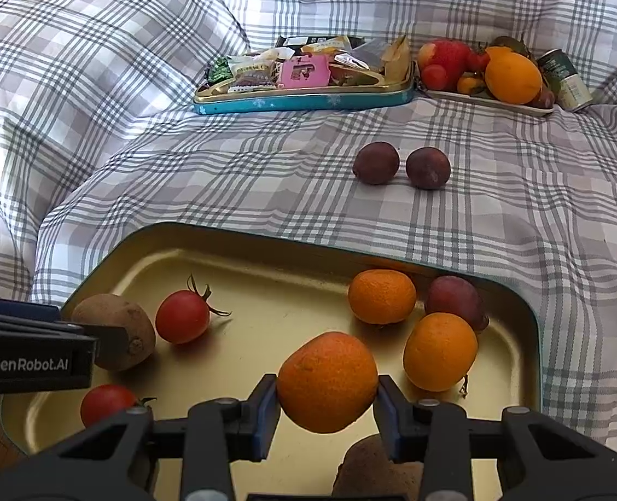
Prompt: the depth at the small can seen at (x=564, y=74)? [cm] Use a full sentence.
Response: In camera coordinates, the small can seen at (x=564, y=74) has a depth of 46.3 centimetres.

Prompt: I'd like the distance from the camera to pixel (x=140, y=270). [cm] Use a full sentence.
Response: Pixel (x=140, y=270) appears at a camera distance of 32.0 centimetres.

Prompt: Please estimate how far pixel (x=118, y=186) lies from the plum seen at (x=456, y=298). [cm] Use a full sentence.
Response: Going straight from pixel (x=118, y=186) to the plum seen at (x=456, y=298) covers 36.4 centimetres.

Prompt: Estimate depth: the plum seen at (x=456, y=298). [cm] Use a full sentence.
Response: The camera is separated from the plum seen at (x=456, y=298) by 23.2 centimetres.

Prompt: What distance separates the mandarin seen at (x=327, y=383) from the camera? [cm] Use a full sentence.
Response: In this image, the depth of the mandarin seen at (x=327, y=383) is roughly 11.8 centimetres.

